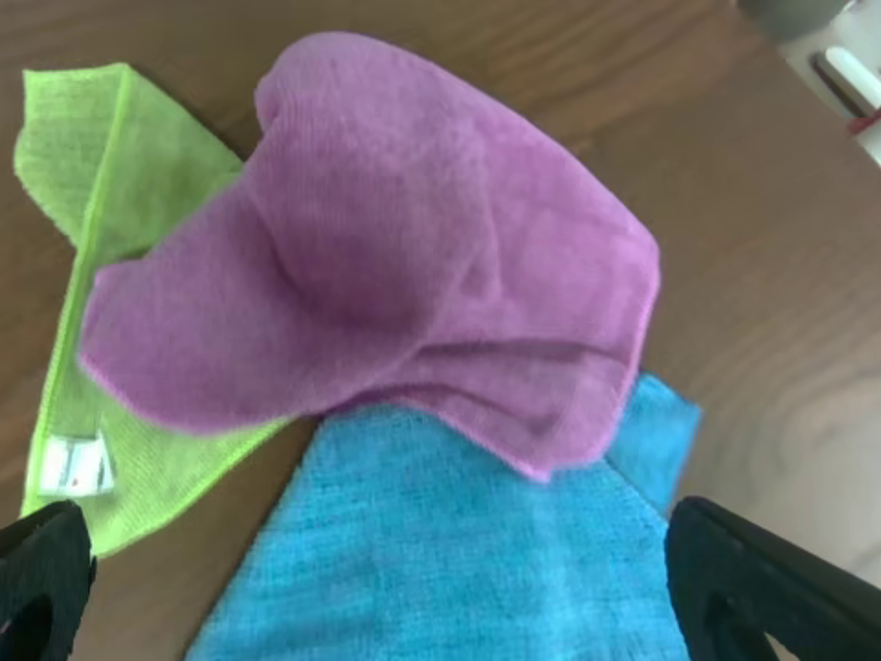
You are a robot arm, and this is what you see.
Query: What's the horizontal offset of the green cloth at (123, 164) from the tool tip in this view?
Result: 110 millimeters to the left
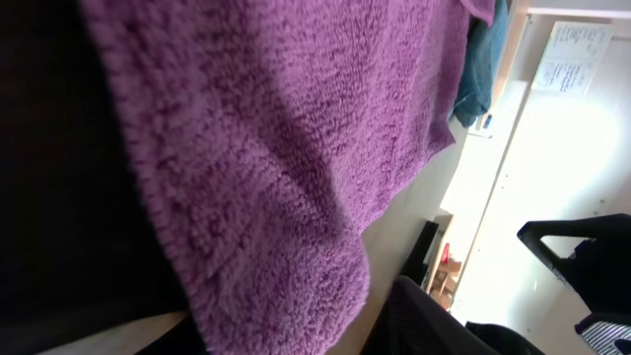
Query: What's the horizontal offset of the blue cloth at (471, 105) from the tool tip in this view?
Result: 179 millimeters to the right
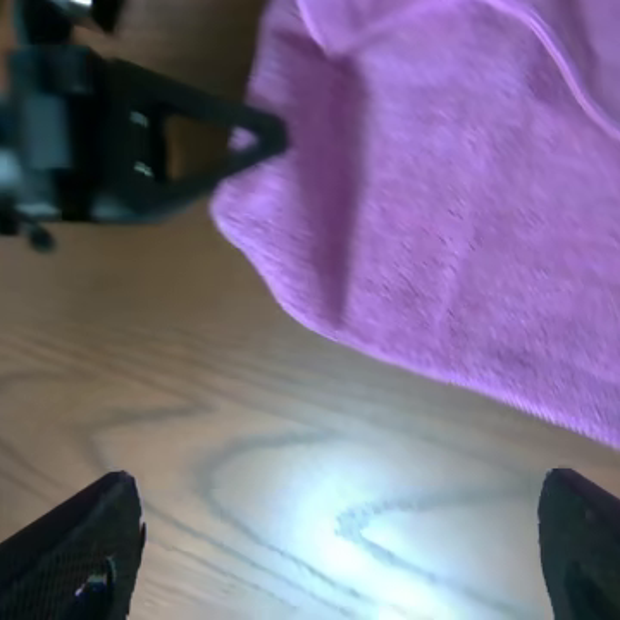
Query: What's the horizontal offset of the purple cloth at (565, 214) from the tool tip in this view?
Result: 106 millimeters to the right
